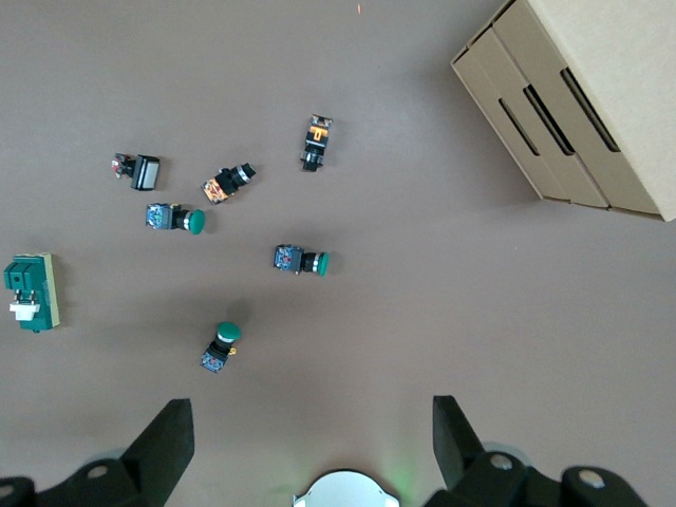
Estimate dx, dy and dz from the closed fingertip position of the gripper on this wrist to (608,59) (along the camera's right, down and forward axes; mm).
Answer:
(232, -221, 170)

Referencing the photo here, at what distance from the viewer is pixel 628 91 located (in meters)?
0.34

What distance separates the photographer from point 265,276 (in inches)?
25.43

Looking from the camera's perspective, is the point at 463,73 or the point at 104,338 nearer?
the point at 463,73

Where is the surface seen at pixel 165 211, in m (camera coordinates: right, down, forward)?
(-0.258, -0.064, 0.599)

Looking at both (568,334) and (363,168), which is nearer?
(363,168)

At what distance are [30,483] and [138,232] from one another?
59.6cm

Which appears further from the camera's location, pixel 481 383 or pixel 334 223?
pixel 481 383

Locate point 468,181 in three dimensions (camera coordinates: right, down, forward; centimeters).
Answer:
(19.0, -11.0, 60.6)

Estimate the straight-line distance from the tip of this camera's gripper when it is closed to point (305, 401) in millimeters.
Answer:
562

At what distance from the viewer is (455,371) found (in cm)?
67.2

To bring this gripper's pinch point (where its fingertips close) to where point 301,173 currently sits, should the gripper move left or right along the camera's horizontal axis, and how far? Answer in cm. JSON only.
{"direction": "left", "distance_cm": 4.7}

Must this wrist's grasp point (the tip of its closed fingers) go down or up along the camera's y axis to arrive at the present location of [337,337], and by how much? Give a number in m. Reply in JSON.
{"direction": "down", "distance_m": 0.074}

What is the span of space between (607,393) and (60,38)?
1.01m

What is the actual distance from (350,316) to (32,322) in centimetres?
50.1

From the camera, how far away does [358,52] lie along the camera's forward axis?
572 mm

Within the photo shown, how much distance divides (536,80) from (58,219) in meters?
0.69

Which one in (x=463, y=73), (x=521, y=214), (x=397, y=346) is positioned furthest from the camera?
(x=397, y=346)

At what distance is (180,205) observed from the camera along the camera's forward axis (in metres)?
0.62

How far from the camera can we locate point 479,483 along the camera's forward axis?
0.317 ft

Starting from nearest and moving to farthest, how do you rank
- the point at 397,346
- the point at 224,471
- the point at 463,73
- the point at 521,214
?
the point at 463,73
the point at 521,214
the point at 397,346
the point at 224,471

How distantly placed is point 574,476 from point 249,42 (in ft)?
2.04

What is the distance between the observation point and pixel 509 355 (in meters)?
0.66

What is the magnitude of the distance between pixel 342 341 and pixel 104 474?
0.57 metres

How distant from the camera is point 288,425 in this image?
27.62 inches

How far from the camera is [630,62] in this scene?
13.16 inches

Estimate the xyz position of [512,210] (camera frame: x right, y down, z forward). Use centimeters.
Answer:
(25.9, -6.7, 61.4)
